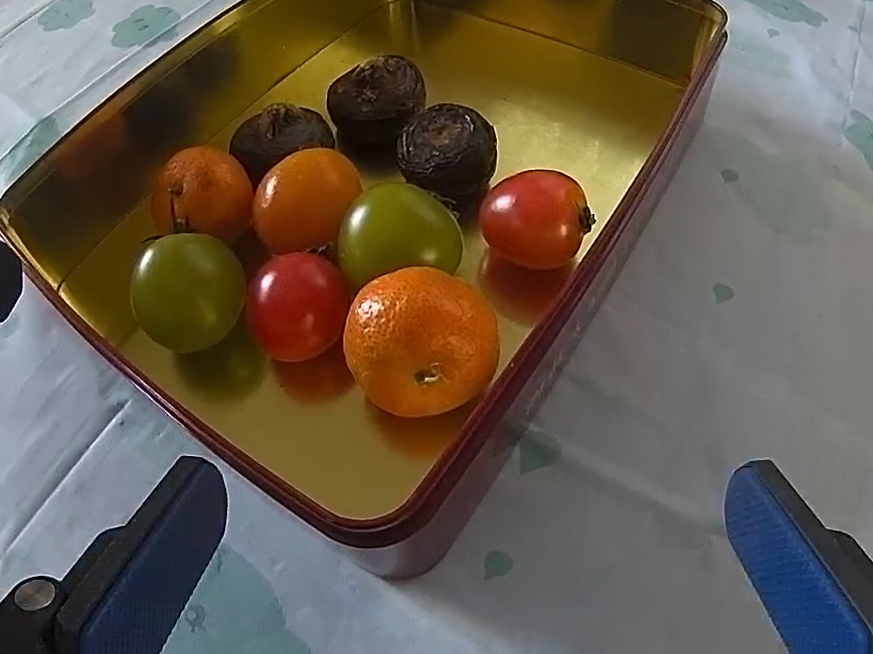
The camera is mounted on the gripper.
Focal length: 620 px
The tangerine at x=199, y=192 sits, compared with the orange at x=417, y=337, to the left in the photo.
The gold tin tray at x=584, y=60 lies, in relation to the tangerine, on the right side of it in the image.
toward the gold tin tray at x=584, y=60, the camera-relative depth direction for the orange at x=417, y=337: farther
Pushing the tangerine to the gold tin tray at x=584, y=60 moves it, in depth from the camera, farther
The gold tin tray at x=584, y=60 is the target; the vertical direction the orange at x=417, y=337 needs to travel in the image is up.
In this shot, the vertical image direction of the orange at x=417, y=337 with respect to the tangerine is down.
